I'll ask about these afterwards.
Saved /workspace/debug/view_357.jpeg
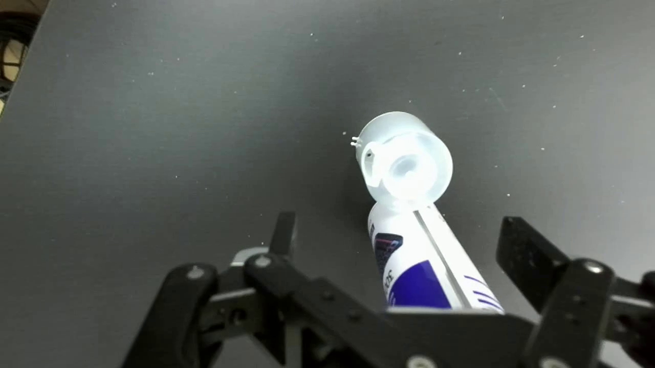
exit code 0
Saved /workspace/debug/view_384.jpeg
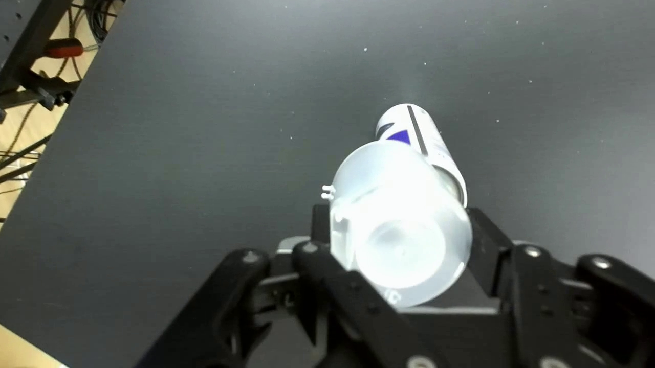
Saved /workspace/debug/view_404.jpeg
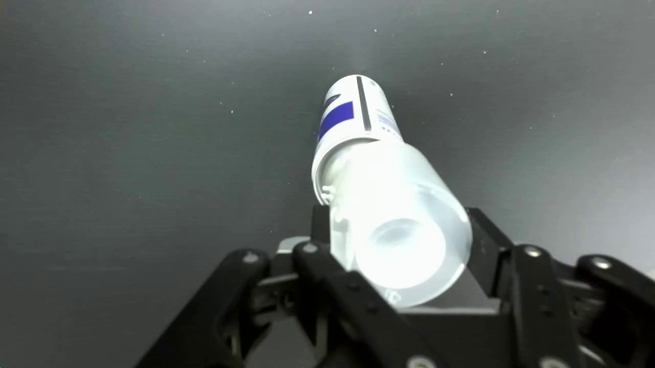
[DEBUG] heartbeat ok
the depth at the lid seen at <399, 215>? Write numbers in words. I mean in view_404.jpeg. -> Fifteen centimetres
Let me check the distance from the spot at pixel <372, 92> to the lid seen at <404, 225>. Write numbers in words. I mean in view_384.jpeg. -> Twenty-six centimetres
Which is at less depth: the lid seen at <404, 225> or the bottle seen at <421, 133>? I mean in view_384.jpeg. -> The lid
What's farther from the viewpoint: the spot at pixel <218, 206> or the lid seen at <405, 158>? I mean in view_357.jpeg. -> The spot at pixel <218, 206>
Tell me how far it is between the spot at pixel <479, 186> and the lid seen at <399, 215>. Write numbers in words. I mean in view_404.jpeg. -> Twenty-nine centimetres
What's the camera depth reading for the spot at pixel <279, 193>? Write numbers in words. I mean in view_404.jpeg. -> Forty-two centimetres
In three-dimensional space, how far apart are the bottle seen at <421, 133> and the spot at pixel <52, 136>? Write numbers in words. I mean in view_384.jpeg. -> Forty-four centimetres
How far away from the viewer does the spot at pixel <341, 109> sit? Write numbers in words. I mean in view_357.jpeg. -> Twenty-eight centimetres
